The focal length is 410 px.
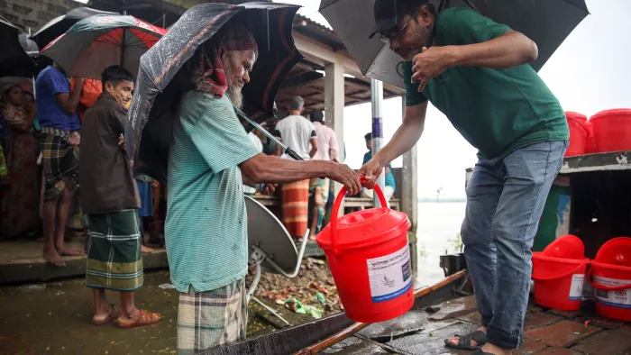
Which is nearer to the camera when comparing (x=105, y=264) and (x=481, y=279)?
(x=481, y=279)

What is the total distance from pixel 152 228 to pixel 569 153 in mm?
5428

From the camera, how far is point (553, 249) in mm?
3404

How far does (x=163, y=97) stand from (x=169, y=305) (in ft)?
9.60

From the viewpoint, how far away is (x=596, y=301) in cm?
313

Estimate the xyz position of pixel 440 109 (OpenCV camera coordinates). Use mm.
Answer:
(767, -418, 2506)

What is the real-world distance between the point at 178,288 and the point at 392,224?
40.3 inches

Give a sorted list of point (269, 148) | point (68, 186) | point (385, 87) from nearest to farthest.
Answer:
point (68, 186) < point (269, 148) < point (385, 87)

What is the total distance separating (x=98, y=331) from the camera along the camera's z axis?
3.40m

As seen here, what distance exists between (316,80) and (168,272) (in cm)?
599

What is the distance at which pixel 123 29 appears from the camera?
438 centimetres

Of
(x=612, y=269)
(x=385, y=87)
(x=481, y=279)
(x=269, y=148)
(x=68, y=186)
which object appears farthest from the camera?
(x=385, y=87)

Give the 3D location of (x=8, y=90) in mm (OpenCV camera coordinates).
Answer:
(-3908, -1107, 5191)

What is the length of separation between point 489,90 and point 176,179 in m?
1.63

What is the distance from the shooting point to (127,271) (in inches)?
132

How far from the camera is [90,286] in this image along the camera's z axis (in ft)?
11.1

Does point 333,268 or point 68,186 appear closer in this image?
point 333,268

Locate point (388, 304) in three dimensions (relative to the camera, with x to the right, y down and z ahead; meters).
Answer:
(0.36, 0.63, 2.00)

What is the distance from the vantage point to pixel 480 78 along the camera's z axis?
7.02ft

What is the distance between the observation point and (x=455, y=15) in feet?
6.91

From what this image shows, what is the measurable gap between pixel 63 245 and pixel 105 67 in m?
2.05

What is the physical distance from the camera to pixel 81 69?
4137 millimetres

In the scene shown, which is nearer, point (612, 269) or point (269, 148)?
point (612, 269)
